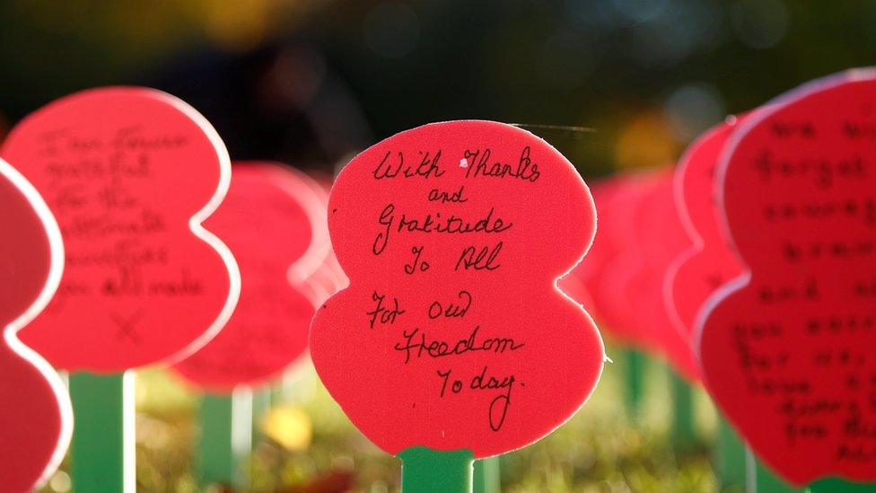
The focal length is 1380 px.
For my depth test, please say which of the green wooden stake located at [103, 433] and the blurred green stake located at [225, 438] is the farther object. It's the blurred green stake.
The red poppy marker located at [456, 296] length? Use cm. Around 15.2cm long.
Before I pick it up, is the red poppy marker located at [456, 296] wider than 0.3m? no
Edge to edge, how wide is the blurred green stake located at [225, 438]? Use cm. It measures about 3.0cm.
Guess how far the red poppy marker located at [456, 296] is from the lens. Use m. I'd estimate 0.577m.
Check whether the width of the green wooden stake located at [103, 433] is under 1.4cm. no
